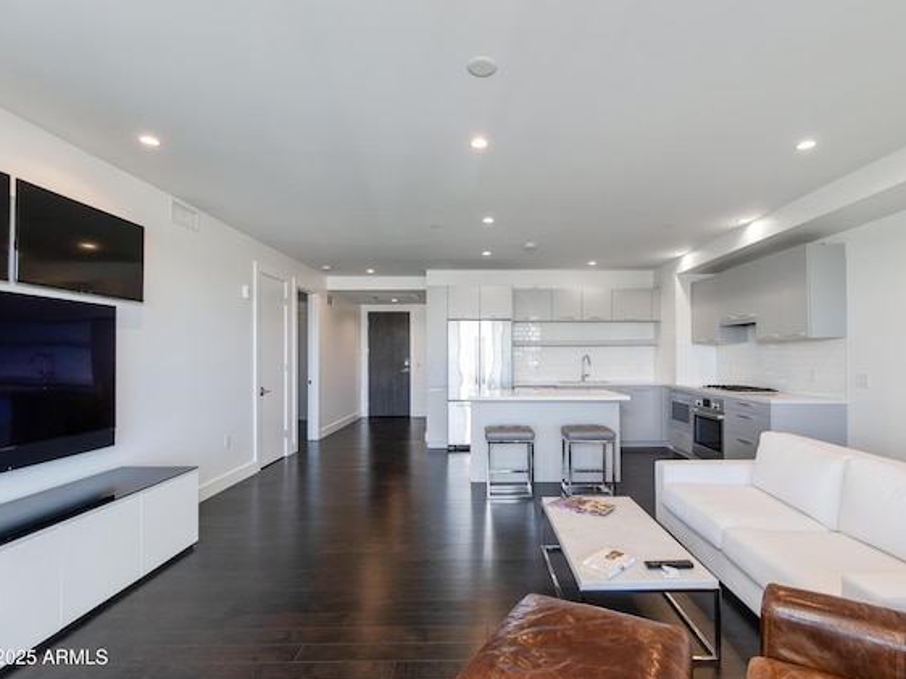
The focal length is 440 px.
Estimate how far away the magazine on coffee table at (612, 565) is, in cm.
195.9
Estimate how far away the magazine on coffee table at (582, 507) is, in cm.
268.1
